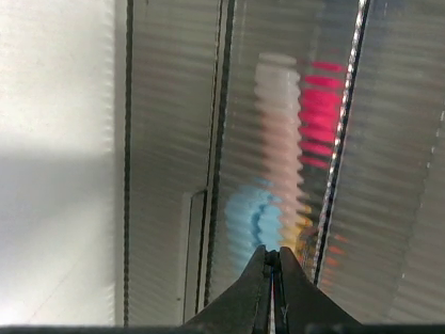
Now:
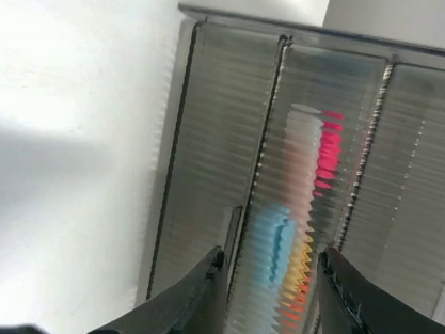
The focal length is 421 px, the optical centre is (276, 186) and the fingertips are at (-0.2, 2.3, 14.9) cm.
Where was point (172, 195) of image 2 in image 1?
[133, 181]
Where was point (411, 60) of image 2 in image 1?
out of view
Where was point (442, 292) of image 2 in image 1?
out of view
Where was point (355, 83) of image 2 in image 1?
[336, 16]
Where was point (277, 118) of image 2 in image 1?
[240, 76]
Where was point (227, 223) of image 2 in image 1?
[187, 212]
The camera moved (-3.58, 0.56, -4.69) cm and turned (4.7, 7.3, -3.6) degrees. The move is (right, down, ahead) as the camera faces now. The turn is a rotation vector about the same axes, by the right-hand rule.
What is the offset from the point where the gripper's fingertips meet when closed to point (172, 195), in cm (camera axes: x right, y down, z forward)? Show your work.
In image 1: (133, 181)
Lens distortion: small
Corrected for the turn = (133, 181) rotated by (-4.7, -7.3, 3.6) degrees = (69, 205)
Shift in x = 69 - 172 = -103 px
Pixels from centre = 69 - 276 = -207 px
Depth = (focal length * move right - pixels from centre * move ahead) / shift = (421 * (-3.58) - (-207) * (-4.69)) / (-103) = (-1507.18 - 970.83) / (-103) = -2478.01 / (-103) = 24.1 cm
Right of the camera = (x - centre x) * depth / focal length = (172 - 276) * 24.1 / 421 = -6.0 cm
Down from the camera = (y - centre y) * depth / focal length = (195 - 186) * 24.1 / 421 = 0.5 cm
From the fingertips = (right, down, depth) - fingertips = (-6.0, 0.5, 24.1) - (-0.2, 2.3, 14.9) = (-5.8, -1.8, 9.2) cm
Would closing now pinch that exact spot? no
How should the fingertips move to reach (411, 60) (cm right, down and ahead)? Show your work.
In image 1: out of view, so can't triangulate
Estimated depth ≈ 17.3 cm
Right of the camera = (x - centre x) * depth / focal length = (411 - 276) * 17.3 / 421 = 5.5 cm
Down from the camera = (y - centre y) * depth / focal length = (60 - 186) * 17.3 / 421 = -5.2 cm
From the fingertips = (right, down, depth) - fingertips = (5.5, -5.2, 17.3) - (-0.2, 2.3, 14.9) = (5.7, -7.5, 2.4) cm
Would closing now pinch that exact spot? no
